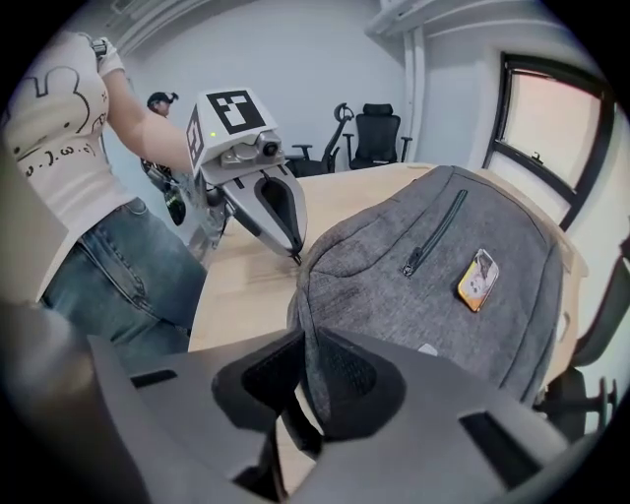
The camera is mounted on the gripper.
| the spot at (343, 203) camera depth | 13.4 in. |
| deeper object, the spot at (216, 262) vs the spot at (207, 306) | The spot at (216, 262). |
| distance camera to the spot at (222, 164) | 4.7 in. |
| the spot at (219, 205) range from camera | 6.4 in. |
| the spot at (282, 129)/the spot at (292, 235) farther from lens | The spot at (282, 129). |
| est. distance the spot at (216, 262) to the spot at (343, 203) | 12.1 in. |
